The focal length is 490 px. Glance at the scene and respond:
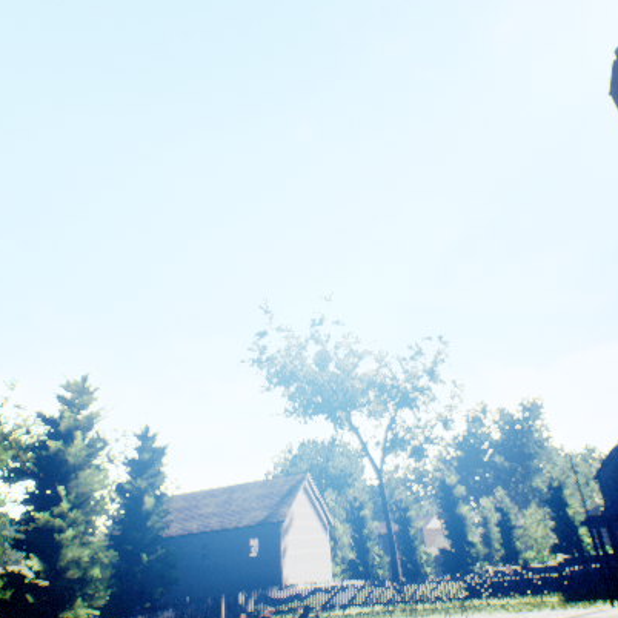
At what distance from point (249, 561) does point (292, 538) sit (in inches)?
158

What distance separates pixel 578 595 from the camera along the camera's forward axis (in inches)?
921

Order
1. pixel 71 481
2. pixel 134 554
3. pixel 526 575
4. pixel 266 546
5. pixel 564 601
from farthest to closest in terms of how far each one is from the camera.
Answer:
pixel 266 546 > pixel 134 554 > pixel 71 481 > pixel 526 575 > pixel 564 601

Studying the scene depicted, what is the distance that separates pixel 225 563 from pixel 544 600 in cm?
2799

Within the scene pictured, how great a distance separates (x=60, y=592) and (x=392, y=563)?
2285 centimetres

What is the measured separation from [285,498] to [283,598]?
1529cm

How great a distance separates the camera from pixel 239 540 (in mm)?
42643

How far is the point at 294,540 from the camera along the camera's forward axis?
4300 cm

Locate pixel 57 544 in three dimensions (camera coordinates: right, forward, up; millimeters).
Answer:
(-12575, 25428, -11957)

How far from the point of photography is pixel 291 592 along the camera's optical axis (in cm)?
2907

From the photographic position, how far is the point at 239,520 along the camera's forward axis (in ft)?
143

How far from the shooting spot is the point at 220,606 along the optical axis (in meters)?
30.6

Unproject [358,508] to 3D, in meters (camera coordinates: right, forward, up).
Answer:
(6.11, 57.79, -23.72)

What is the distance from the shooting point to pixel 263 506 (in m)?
44.4

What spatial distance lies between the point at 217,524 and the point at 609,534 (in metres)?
38.4

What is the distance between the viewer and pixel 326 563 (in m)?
47.4

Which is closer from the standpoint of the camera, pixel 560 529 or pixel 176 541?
pixel 176 541

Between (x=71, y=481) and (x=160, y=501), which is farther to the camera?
(x=160, y=501)

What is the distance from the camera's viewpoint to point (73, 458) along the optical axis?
26.8 m

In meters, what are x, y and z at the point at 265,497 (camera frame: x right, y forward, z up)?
(-3.92, 45.91, -17.63)

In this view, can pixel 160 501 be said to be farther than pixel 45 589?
Yes

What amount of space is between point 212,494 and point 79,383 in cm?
2579

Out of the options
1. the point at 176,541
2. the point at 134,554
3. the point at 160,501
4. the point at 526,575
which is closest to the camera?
the point at 526,575
